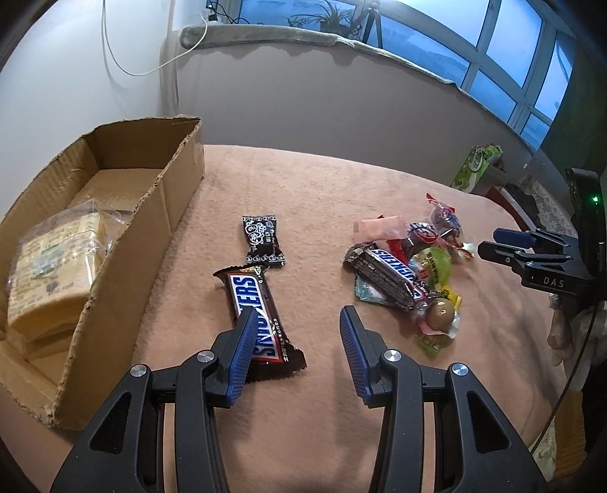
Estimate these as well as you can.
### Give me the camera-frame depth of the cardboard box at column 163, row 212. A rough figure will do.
approx. 14 cm

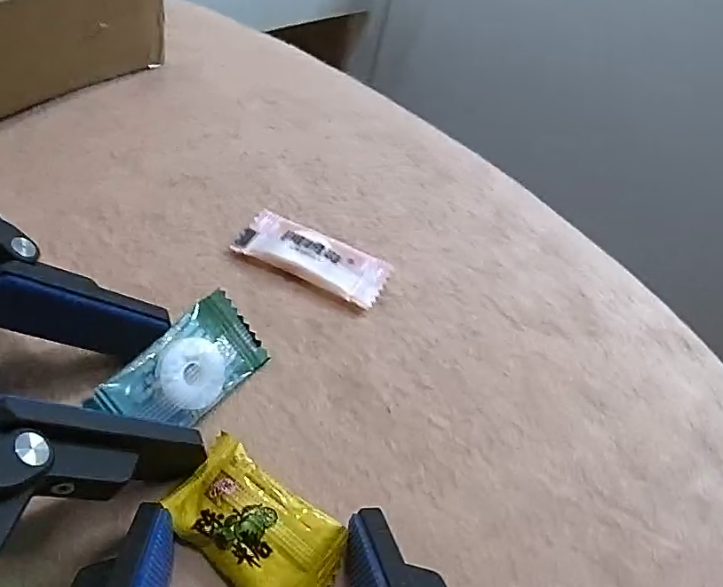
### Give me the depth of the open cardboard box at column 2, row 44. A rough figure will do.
approx. 19 cm

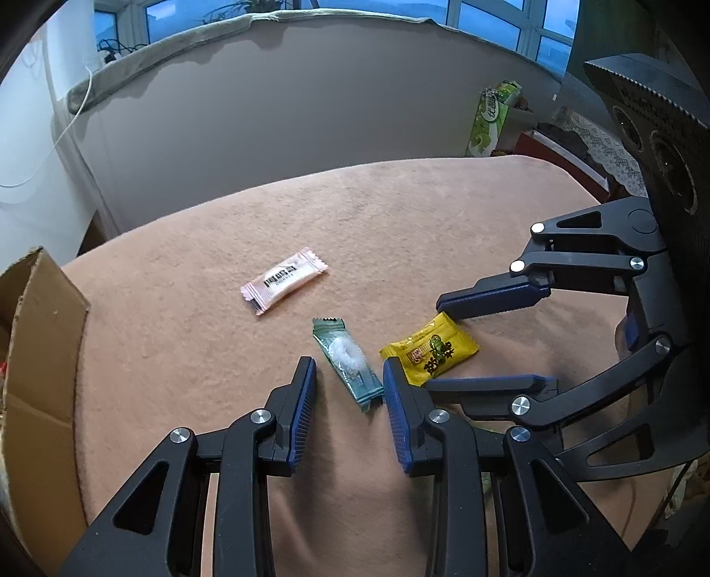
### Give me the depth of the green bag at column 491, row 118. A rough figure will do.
approx. 62 cm

